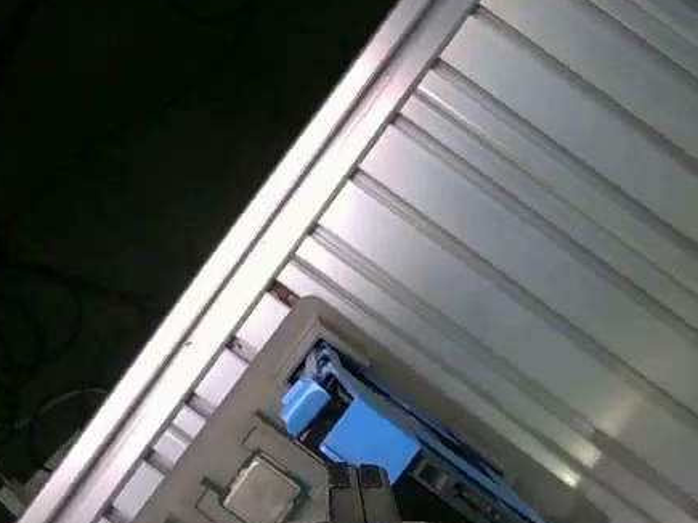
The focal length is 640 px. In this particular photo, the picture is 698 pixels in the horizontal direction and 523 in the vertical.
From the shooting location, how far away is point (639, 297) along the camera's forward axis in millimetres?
376

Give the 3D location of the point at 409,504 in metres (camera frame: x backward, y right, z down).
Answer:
(-0.211, 0.020, 0.080)

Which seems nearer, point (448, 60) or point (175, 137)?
point (448, 60)

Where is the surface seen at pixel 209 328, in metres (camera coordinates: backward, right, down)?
(-0.362, -0.080, 0.038)

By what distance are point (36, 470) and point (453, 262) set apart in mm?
1098

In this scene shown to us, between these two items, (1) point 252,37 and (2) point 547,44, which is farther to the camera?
(1) point 252,37

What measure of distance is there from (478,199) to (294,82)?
897 mm

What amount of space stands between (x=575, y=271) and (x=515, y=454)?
11.0 cm

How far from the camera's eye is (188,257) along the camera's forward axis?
46.42 inches

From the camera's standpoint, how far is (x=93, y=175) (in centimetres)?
117.1

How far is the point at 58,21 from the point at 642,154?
114.2 centimetres

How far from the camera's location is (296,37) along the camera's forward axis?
1198mm

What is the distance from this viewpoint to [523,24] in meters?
0.374

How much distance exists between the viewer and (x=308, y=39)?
1.199m

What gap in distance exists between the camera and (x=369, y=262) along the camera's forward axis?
14.47 inches

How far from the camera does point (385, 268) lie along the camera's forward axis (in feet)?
1.207

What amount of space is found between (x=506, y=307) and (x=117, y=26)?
42.30 inches

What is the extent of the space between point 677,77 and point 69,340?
1.098 meters

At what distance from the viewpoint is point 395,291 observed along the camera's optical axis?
1.208 ft

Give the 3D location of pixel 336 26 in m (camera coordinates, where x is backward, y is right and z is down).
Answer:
(-1.203, -0.025, -0.450)

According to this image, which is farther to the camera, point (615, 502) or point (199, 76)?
point (199, 76)
